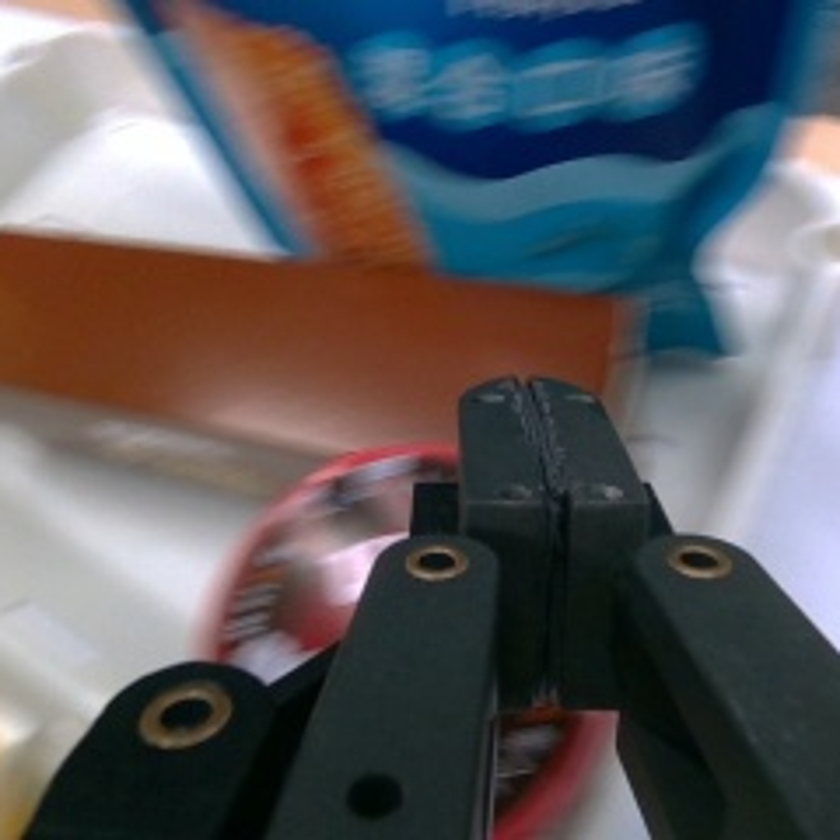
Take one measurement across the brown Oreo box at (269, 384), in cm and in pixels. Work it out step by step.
Actual span ≈ 5.7 cm
Edges: (259, 491), (281, 265)
Span in pixels = √((281 − 259)² + (491 − 265)²) = 227 px
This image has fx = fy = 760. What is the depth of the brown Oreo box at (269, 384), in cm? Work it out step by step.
Depth = focal length × actual span / span in pixels = 760 × 5.7 / 227 = 19.1 cm
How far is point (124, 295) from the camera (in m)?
0.195
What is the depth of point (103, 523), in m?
0.229
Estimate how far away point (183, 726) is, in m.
0.060
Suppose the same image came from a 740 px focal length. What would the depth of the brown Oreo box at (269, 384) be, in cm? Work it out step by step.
Depth = focal length × actual span / span in pixels = 740 × 5.7 / 227 = 18.6 cm
